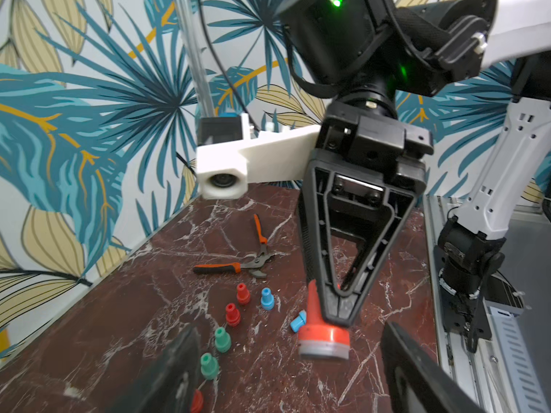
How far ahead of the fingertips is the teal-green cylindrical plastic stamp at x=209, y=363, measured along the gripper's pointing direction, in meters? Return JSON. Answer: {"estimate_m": 0.168}
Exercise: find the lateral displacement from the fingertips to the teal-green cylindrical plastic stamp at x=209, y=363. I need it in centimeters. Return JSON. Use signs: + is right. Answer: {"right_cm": -12.7}
